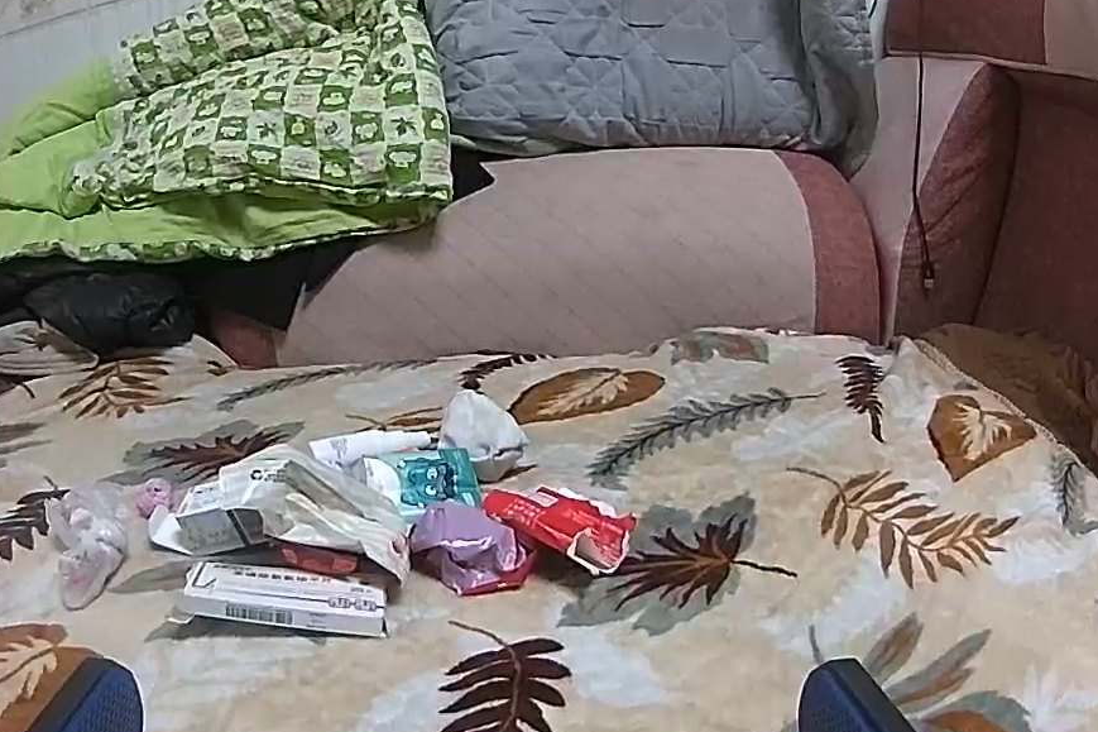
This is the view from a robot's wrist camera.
Taking x to grow rightward, would the offset dx = x_centre - x_object for the long white box near x=287, y=598 be negative or positive? -> positive
In pixel coordinates where y counts downward from the top row, which of the crumpled white tissue or the purple wrapper near x=464, y=549 has the larger y value? -> the purple wrapper
